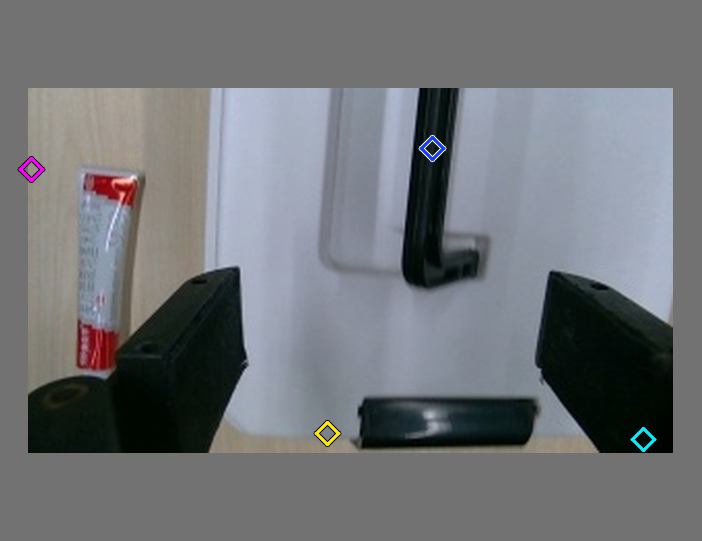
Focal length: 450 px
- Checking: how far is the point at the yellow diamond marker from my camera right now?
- roughly 160 mm
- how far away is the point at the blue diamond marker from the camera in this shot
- roughly 136 mm
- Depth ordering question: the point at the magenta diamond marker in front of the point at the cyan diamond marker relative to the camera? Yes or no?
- no
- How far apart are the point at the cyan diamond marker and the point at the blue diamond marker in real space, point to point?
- roughly 93 mm
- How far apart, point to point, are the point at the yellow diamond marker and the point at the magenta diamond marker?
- roughly 232 mm
